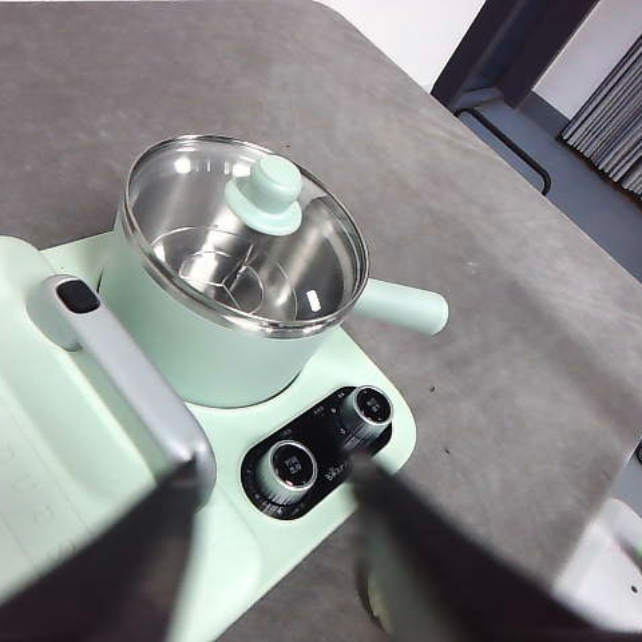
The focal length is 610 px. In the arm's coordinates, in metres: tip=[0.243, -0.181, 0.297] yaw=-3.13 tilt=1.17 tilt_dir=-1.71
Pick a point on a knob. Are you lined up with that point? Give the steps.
Knob: at (288, 467)
Where the gripper would land if it went straight down: below the image
Offset right in the image: about 0.071 m
Offset up in the image: about 0.126 m
Image right, in the arm's axes = (cos(yaw), sin(yaw)) = (cos(-3.13), sin(-3.13)) = (-1.000, -0.012)
Image up, in the arm's axes = (-sin(yaw), cos(yaw)) = (0.012, -1.000)
Move = offset right * image right + offset up * image up = 0.071 * (-1.000, -0.012) + 0.126 * (0.012, -1.000) = (-0.069, -0.127) m
Goal = tip + move = (0.243, -0.181) + (-0.069, -0.127) = (0.174, -0.308) m
Distance to move = sqrt((-0.069)^2 + (-0.127)^2) = 0.145 m
Lined up (within 0.02 m)? 0.145 >= 0.02, so no
